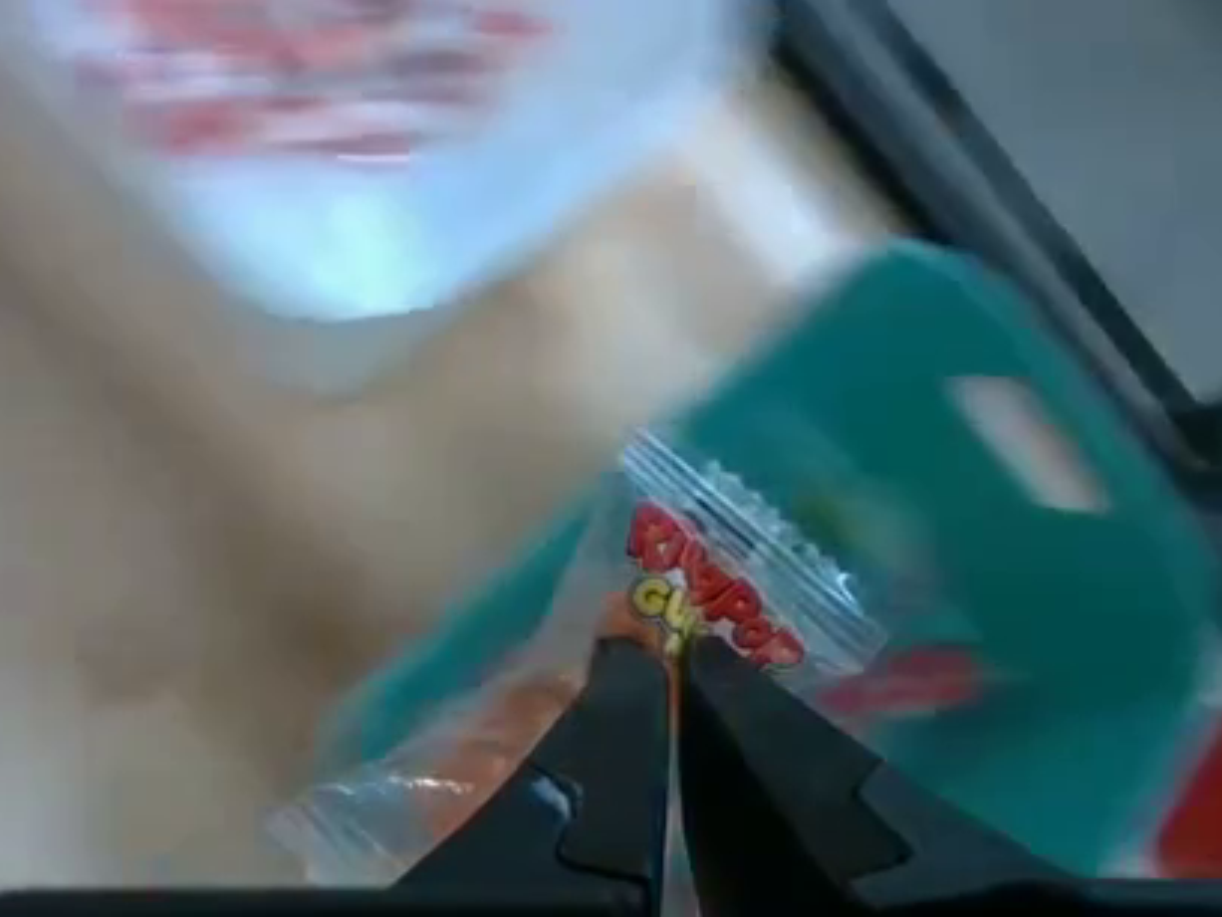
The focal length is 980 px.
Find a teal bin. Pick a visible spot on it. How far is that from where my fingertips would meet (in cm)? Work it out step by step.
Where the fingertips would meet: pixel (687, 691), depth ≈ 10.9 cm
Teal bin: pixel (1083, 589), depth ≈ 27.0 cm
Ahead = object depth − fingertip depth = 27.0 − 10.9 = 16.1 cm
Right of the fingertips ≈ 12.6 cm
Down from the fingertips ≈ -0.1 cm
Distance = √(ahead² + right² + down²) = √(16.1² + 12.6² + (-0.1)²) = 20.4 cm
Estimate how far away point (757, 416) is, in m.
0.289
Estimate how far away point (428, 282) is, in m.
0.191
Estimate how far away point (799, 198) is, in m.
0.329
